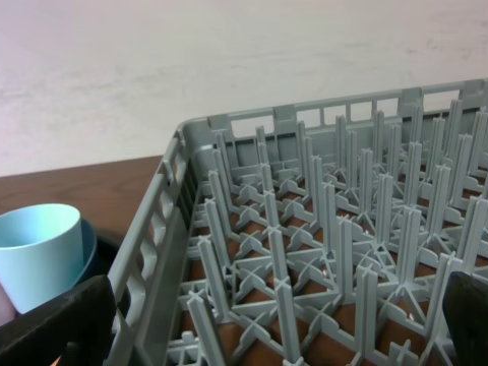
forward TCP travel left to the large grey plastic dishwasher rack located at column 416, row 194 (cm): 26.1
the large grey plastic dishwasher rack left/right of gripper: right
